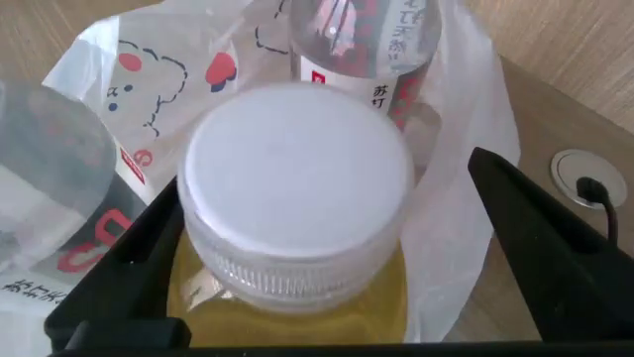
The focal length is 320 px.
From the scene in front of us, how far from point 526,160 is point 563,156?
0.087 ft

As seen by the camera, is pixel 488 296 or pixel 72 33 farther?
pixel 72 33

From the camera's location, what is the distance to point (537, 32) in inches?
10.76

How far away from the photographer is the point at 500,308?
18.8 cm

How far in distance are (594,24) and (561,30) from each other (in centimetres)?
2.2

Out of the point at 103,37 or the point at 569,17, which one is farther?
the point at 569,17

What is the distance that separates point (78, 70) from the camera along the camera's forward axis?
0.149 metres

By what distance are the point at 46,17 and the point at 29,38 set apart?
0.113ft

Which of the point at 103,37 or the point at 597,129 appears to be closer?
the point at 103,37

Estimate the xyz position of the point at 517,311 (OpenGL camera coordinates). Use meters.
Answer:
(0.117, -0.078, -0.187)

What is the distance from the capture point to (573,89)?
278 millimetres

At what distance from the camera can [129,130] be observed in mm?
174

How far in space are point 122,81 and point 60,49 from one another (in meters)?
0.217

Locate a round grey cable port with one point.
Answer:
(571, 167)

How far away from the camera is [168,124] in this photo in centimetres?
18.8

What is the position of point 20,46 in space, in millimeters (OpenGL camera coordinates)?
(-281, 125, -303)

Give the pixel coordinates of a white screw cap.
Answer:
(296, 188)

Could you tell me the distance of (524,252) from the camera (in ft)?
0.288

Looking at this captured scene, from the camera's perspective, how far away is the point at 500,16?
286 millimetres
